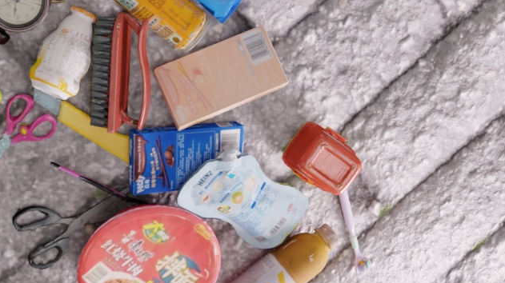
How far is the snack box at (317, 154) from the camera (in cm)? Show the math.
Edges: (293, 137), (353, 179)
Real size across the view ≈ 10.1 cm
Size in pixels = √((353 − 293)² + (179 − 137)²) = 73 px
Focal length ≈ 730 px
Depth = focal length × real size ÷ size in pixels = 730 × 10.1 ÷ 73 = 101.0 cm
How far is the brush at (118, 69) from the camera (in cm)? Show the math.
Edges: (120, 11), (120, 126)
Real size across the view ≈ 14.1 cm
Size in pixels = 126 − 11 = 115 px
Depth = focal length × real size ÷ size in pixels = 730 × 14.1 ÷ 115 = 89.5 cm
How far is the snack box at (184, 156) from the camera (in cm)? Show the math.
Edges: (129, 159), (242, 150)
Real size across the view ≈ 15.1 cm
Size in pixels = √((242 − 129)² + (159 − 150)²) = 113 px
Depth = focal length × real size ÷ size in pixels = 730 × 15.1 ÷ 113 = 97.5 cm
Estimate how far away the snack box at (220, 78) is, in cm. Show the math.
Edges: (165, 100), (276, 54)
Real size across the view ≈ 15.6 cm
Size in pixels = √((276 − 165)² + (100 − 54)²) = 120 px
Depth = focal length × real size ÷ size in pixels = 730 × 15.6 ÷ 120 = 94.9 cm
